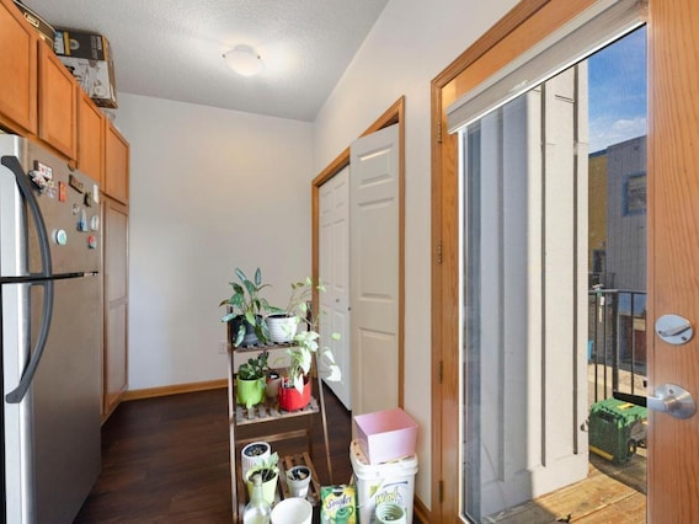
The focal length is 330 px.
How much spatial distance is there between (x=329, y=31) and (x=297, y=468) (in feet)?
8.47

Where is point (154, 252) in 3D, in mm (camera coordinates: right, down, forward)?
(-1796, -84, 3072)

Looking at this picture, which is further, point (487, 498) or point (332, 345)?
point (332, 345)

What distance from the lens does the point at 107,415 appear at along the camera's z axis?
2442mm

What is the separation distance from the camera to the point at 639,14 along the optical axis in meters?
0.72

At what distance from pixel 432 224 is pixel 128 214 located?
2.78 m

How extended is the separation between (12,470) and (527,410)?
1806 millimetres

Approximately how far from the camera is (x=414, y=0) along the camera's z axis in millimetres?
1601

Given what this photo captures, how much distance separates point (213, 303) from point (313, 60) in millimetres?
2318

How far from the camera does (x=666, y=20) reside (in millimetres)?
682

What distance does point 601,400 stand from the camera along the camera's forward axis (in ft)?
2.92

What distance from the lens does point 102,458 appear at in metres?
2.11

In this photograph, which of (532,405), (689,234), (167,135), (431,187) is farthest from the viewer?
(167,135)

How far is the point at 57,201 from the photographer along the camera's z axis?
1.35m

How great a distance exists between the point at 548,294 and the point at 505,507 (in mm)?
829

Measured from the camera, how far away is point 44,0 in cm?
193

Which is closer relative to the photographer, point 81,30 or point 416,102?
point 416,102

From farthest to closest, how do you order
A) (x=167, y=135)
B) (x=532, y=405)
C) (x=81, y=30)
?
1. (x=167, y=135)
2. (x=81, y=30)
3. (x=532, y=405)

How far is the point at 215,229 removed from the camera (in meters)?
3.26

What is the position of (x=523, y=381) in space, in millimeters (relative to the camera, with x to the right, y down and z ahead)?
(626, 430, 1166)

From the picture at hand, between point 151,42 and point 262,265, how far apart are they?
1962 millimetres

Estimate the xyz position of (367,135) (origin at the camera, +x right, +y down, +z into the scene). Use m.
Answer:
(0.11, -0.75, 1.95)

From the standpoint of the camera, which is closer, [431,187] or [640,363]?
[640,363]
